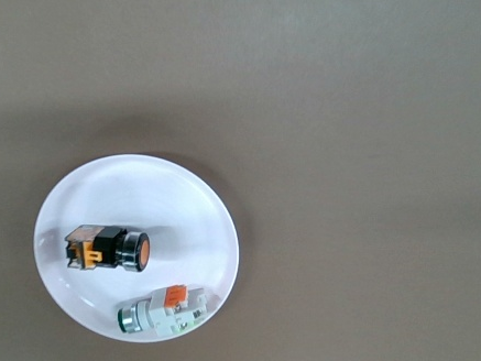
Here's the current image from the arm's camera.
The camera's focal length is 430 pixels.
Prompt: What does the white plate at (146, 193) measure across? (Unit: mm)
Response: 183 mm

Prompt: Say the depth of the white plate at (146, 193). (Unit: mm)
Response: 377 mm

